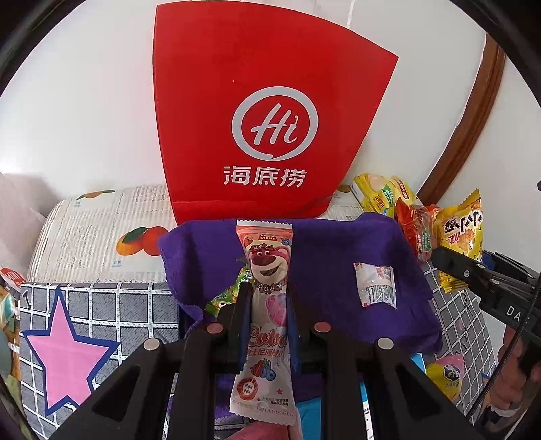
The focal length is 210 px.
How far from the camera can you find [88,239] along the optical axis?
0.225 metres

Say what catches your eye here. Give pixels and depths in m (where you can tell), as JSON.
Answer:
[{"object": "pink star", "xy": [64, 349]}, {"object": "purple cloth", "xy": [325, 250], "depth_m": 0.279}, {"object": "long pink bear snack packet", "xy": [267, 305], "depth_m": 0.101}, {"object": "red paper bag", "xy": [264, 112], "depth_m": 0.162}, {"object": "small white packet", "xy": [375, 284], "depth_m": 0.247}]

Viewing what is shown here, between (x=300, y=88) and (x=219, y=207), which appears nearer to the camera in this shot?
(x=300, y=88)

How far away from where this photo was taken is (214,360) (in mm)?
63

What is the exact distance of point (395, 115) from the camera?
12.10 inches

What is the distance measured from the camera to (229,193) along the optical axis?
0.784 ft

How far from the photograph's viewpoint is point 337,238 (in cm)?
28.4

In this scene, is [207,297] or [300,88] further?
[207,297]

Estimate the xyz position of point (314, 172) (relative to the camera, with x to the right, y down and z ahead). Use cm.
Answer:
(5.7, -7.4, 23.5)

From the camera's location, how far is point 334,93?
15.4 cm

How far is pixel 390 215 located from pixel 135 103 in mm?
449

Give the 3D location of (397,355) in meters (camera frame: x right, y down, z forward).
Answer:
(0.047, 0.043, 0.054)

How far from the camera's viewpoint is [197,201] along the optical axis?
24.1 centimetres

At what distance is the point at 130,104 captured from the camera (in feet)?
0.655

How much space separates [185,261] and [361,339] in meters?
0.227

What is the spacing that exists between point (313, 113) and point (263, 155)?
0.068 metres

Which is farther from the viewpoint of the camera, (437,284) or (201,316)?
(437,284)

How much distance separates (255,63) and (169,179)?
0.147m
